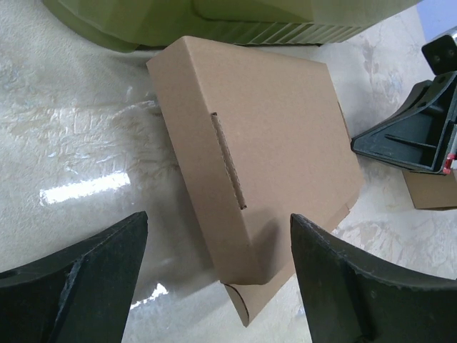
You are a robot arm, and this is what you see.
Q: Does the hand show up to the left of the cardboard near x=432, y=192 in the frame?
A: yep
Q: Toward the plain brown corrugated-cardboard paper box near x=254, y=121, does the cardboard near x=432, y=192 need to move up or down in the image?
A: up
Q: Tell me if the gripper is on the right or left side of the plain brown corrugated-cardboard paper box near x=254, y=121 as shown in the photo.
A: left
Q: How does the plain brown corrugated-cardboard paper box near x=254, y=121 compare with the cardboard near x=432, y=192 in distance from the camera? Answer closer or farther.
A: closer
